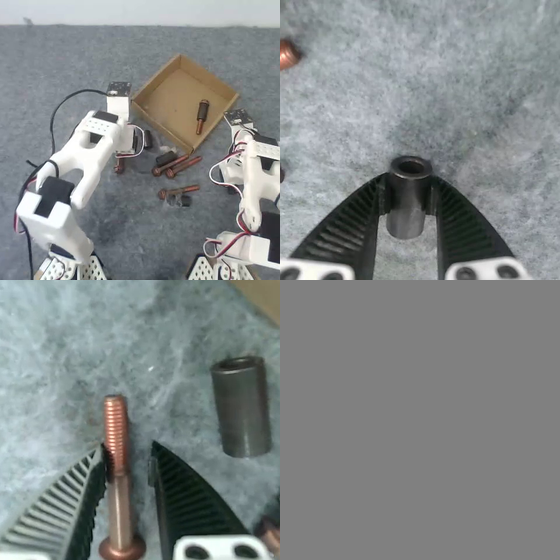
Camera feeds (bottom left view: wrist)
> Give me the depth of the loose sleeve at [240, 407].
roughly 11.0 cm
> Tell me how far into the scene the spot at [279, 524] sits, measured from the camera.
roughly 13.1 cm
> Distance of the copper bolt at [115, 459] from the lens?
roughly 11.6 cm
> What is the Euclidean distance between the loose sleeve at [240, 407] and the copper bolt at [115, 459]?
roughly 5.1 cm
